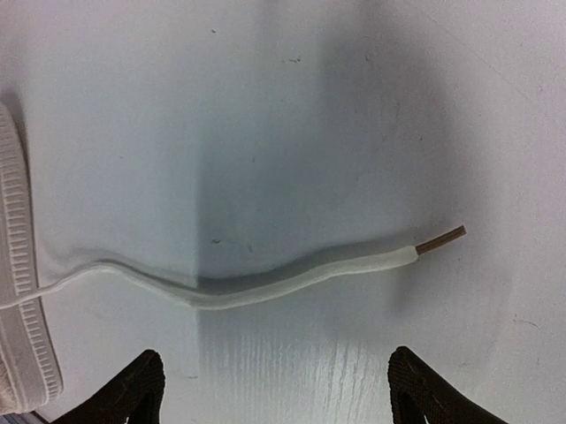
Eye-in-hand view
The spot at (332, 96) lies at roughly 10.4 cm from the camera.
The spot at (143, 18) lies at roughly 12.4 cm from the camera.
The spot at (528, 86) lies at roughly 8.1 cm from the camera.
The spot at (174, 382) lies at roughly 13.8 cm from the camera.
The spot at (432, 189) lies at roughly 9.7 cm from the camera.
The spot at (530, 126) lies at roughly 8.3 cm from the camera.
